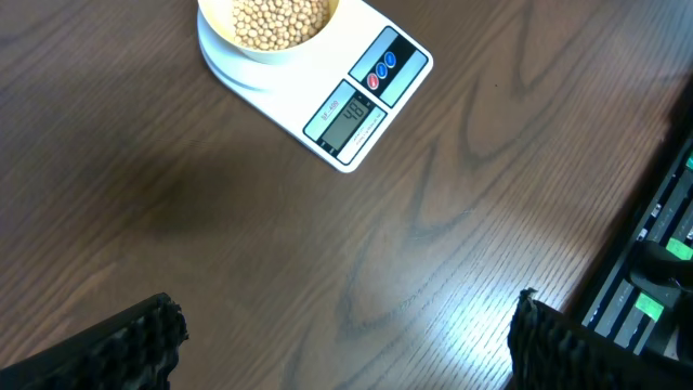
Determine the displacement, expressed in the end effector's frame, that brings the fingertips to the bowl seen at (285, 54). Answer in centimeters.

left by 5.3 centimeters, up by 4.9 centimeters, forward by 23.8 centimeters

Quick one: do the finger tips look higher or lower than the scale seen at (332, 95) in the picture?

lower

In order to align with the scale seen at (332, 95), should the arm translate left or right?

left

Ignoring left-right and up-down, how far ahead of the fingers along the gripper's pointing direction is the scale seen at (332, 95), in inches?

11.0 inches

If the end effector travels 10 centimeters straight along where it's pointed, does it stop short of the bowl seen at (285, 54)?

yep

